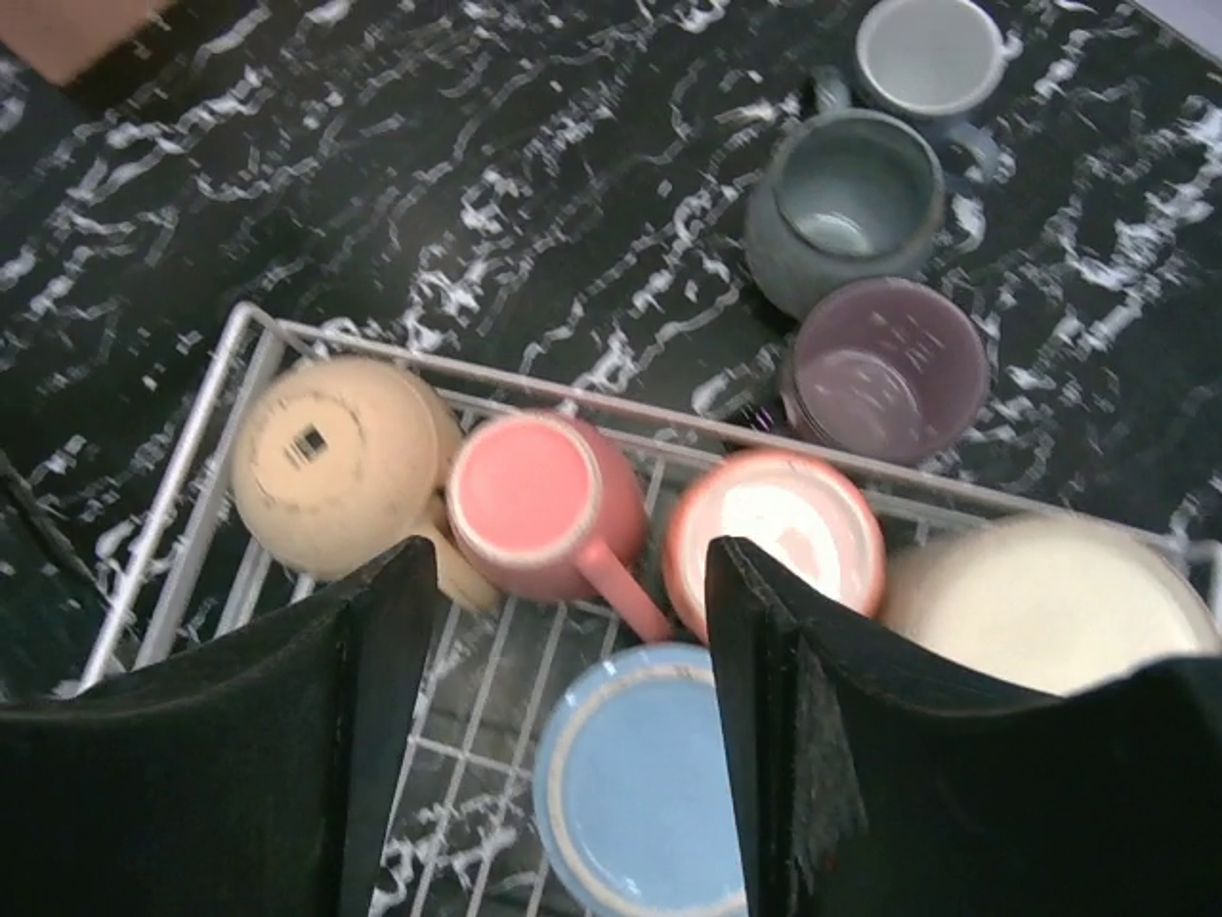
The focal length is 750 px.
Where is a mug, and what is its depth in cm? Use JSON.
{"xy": [548, 520], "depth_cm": 27.3}
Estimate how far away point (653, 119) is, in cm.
46.8
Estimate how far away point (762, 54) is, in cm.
47.1
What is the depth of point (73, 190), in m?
0.49
